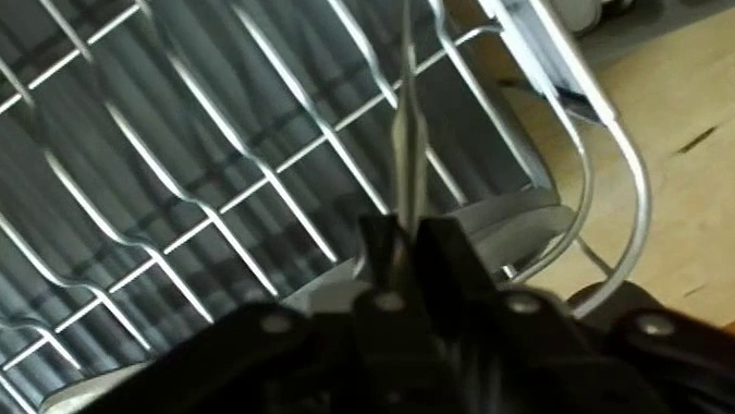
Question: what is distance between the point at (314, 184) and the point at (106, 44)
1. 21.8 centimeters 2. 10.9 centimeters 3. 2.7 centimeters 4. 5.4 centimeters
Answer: 2

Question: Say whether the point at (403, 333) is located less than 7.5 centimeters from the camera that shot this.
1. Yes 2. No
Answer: 2

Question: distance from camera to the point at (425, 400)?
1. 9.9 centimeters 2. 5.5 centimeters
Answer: 1

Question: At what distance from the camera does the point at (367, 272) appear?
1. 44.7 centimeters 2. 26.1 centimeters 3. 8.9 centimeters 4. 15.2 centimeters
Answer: 4

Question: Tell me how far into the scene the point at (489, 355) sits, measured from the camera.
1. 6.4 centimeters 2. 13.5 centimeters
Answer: 2

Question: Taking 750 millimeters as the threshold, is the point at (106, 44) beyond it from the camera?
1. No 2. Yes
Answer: 1

